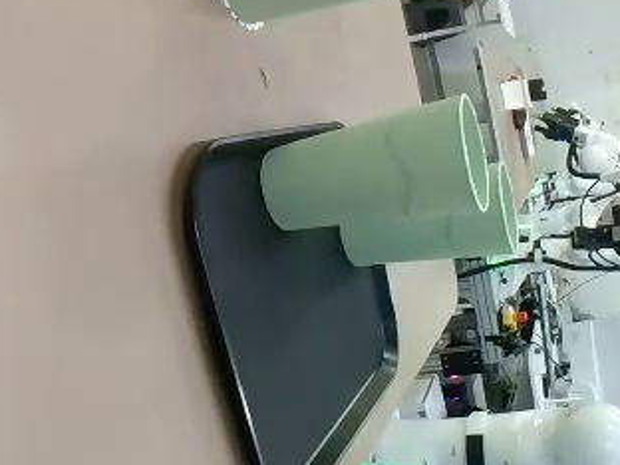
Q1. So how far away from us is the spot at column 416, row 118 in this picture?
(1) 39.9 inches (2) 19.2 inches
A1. 2

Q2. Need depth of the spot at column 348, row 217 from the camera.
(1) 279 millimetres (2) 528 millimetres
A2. 2

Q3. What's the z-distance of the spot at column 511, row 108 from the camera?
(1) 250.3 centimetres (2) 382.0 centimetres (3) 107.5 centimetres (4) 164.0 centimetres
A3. 1

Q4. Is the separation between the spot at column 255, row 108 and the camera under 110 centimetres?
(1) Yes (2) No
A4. 1

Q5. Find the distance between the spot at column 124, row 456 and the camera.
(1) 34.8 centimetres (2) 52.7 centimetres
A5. 1

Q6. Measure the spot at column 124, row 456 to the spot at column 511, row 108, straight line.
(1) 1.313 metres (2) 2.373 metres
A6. 2

